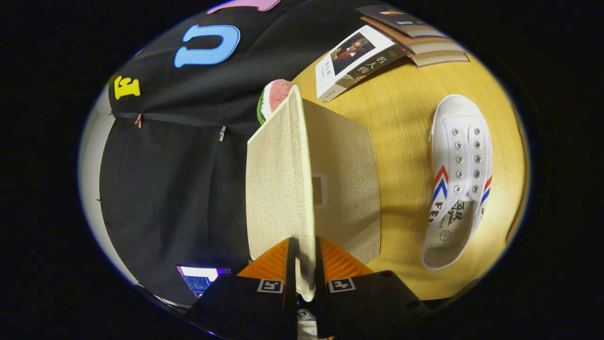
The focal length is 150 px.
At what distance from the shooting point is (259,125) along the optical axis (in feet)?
3.094

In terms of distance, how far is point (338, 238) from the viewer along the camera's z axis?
0.548ft

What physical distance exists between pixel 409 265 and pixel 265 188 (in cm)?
27.9

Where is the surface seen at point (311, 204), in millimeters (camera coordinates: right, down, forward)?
(4, 26, 122)

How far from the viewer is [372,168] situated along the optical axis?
0.248m

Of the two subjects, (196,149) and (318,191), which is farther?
(196,149)

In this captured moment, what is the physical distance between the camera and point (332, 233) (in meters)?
0.162

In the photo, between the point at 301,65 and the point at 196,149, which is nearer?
the point at 301,65

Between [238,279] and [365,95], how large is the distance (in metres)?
0.394

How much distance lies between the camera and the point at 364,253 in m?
0.194

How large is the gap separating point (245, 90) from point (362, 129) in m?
0.710

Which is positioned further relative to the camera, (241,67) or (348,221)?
(241,67)

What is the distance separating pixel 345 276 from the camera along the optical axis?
0.074 m

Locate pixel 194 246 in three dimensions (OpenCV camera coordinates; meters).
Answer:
(-0.710, 0.511, 0.684)

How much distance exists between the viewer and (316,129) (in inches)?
7.10

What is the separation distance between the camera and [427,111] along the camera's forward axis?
0.568 ft

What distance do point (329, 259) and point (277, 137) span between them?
0.167 m

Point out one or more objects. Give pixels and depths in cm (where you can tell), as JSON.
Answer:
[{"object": "storage box", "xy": [347, 179], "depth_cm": 19.6}, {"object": "wooden table", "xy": [401, 99], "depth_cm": 21.4}, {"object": "beige fabric lid", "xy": [283, 184], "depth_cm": 16.4}, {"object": "watermelon slice", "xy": [273, 97], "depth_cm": 43.1}, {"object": "white canvas shoe", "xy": [457, 184]}]
